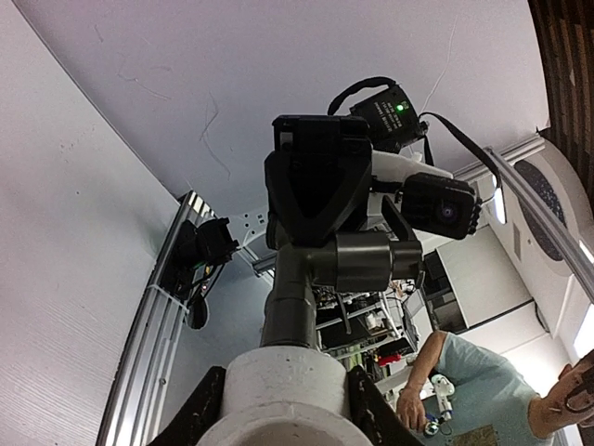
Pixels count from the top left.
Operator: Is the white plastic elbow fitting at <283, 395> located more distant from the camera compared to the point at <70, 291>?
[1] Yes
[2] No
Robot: 2
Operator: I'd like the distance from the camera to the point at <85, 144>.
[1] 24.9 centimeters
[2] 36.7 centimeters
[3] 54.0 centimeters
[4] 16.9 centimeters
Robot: 3
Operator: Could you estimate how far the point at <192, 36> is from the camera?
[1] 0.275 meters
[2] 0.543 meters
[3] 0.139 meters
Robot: 2
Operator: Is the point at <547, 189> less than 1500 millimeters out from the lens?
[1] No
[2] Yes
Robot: 1
